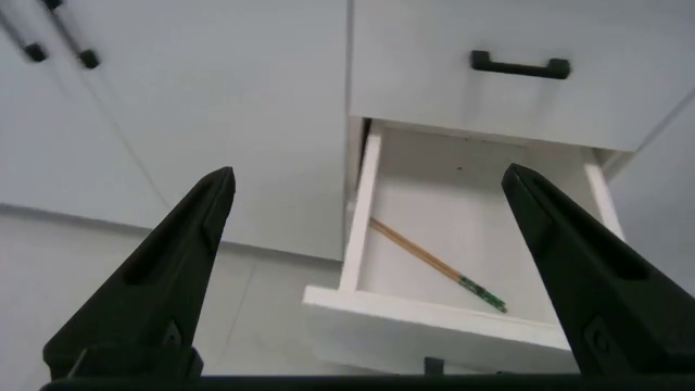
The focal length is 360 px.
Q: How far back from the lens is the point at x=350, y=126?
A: Estimated at 46.9 centimeters.
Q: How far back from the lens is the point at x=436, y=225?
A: Estimated at 54.2 centimeters.
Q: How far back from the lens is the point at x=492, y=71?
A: Estimated at 35.5 centimeters.
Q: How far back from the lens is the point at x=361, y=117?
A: Estimated at 45.8 centimeters.
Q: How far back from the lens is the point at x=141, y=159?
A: Estimated at 60.4 centimeters.
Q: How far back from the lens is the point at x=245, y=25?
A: Estimated at 38.0 centimeters.
